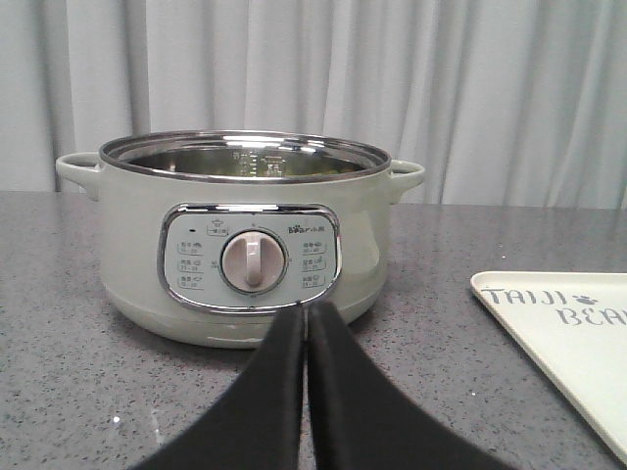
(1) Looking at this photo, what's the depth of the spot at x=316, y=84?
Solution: Close to 30 in.
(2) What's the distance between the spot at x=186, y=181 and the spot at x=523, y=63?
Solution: It's about 25 in.
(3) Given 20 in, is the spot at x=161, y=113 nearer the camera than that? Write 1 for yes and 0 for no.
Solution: 0
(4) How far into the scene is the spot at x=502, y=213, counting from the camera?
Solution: The spot at x=502, y=213 sits about 30 in away.
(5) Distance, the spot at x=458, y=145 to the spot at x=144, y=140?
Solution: ~20 in
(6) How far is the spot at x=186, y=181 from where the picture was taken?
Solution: About 12 in from the camera.
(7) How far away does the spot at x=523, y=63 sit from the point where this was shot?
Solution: Around 29 in.
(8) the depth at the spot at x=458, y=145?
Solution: 31 in, roughly.
